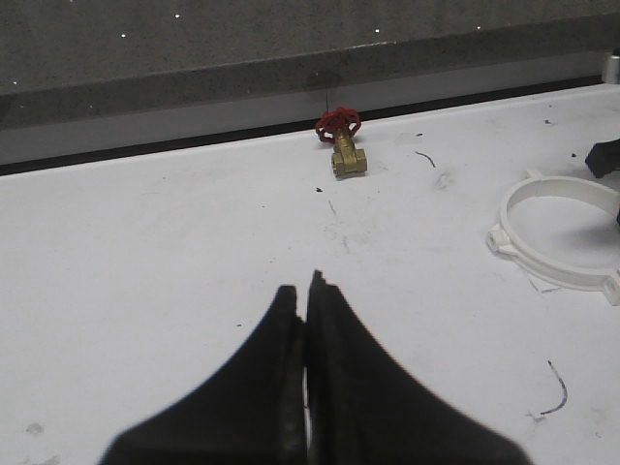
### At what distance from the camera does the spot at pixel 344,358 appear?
~3.3 inches.

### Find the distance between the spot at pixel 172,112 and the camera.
~20.9 inches.

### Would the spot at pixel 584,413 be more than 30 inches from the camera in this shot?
No.

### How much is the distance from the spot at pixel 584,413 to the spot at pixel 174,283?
~12.6 inches.

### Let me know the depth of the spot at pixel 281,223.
~18.0 inches.

